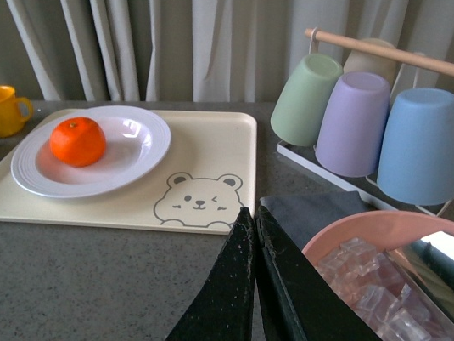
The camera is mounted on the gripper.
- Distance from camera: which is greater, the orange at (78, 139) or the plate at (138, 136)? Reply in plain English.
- Probably the plate.
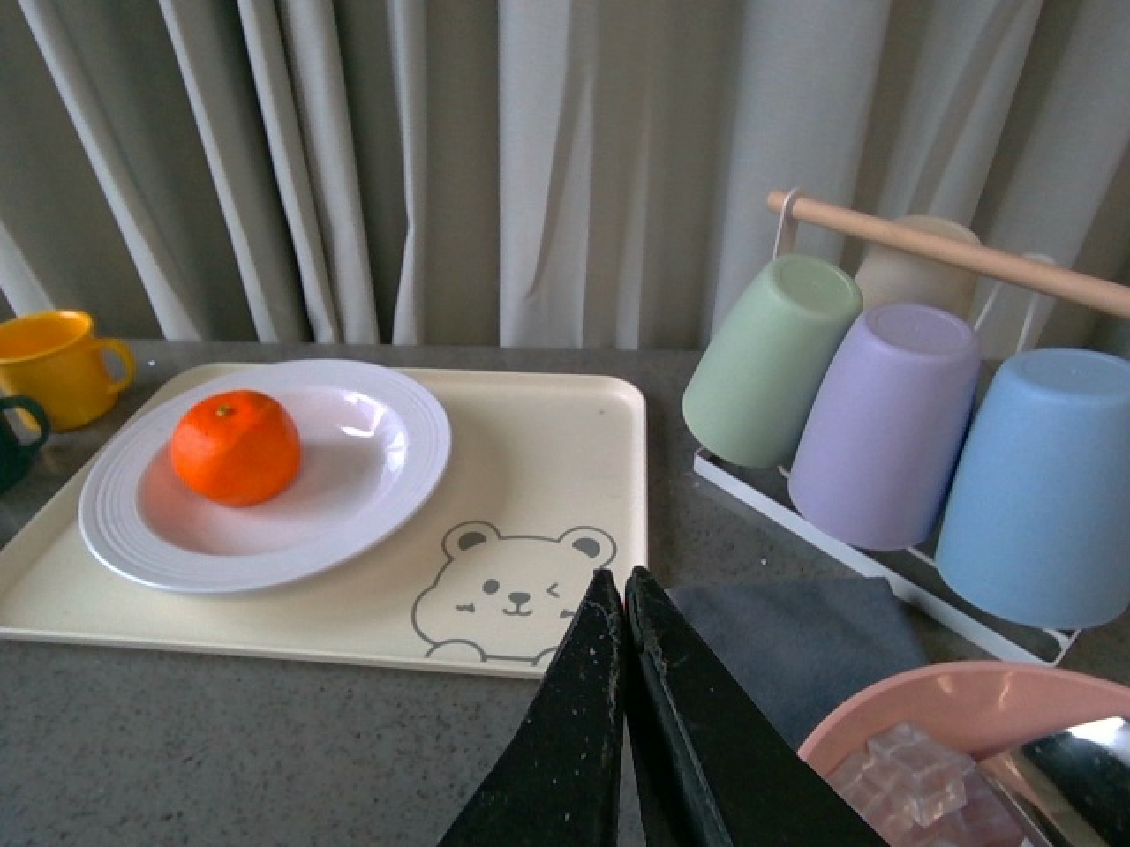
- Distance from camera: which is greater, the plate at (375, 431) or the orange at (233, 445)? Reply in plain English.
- Probably the plate.
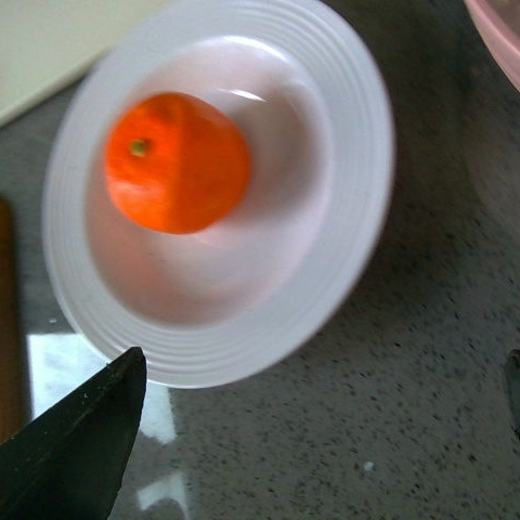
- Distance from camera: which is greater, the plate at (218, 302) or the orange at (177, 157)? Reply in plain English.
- Probably the plate.
